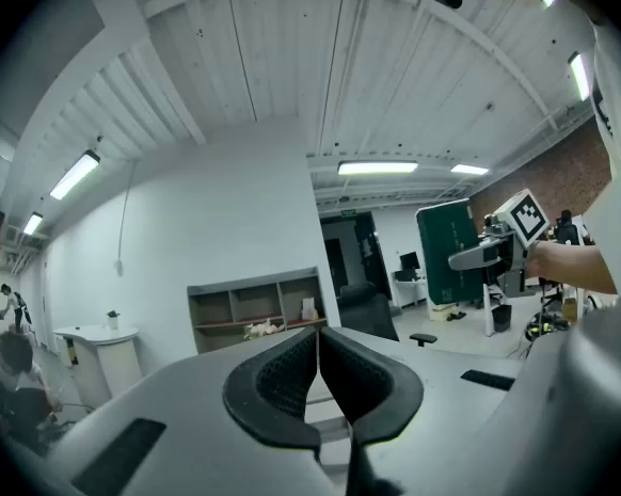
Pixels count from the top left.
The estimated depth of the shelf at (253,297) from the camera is 106.3 centimeters.
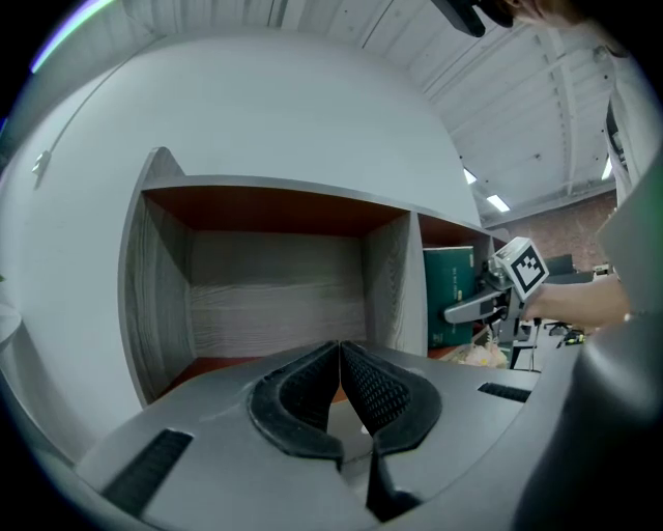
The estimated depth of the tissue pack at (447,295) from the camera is 21.3 centimeters.
